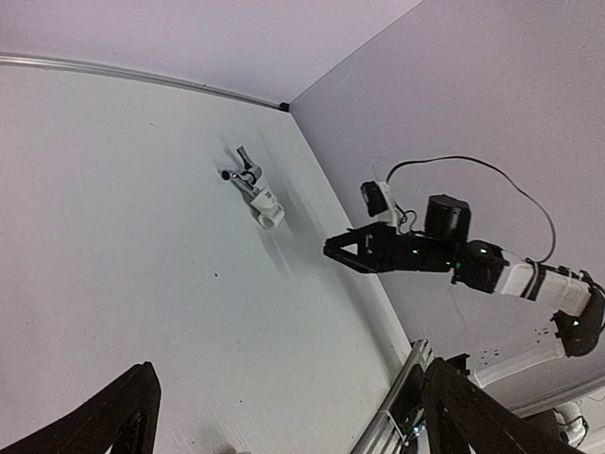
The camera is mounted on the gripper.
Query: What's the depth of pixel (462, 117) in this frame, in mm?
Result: Approx. 649 mm.
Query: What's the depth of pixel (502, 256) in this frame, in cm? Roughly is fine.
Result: Approx. 40 cm.
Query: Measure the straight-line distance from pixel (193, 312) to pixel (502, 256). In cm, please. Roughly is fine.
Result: Approx. 43 cm.
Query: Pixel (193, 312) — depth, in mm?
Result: Approx. 362 mm.
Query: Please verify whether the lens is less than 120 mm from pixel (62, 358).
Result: No.
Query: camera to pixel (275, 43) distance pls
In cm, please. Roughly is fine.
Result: Approx. 62 cm.
